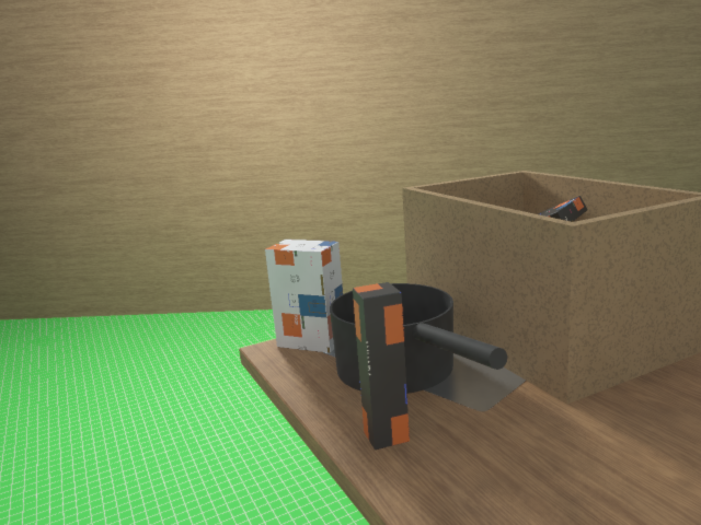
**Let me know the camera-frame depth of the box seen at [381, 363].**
approximately 59.9 centimeters

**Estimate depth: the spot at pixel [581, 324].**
approximately 65.5 centimeters

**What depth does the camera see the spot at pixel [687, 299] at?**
approximately 73.0 centimeters

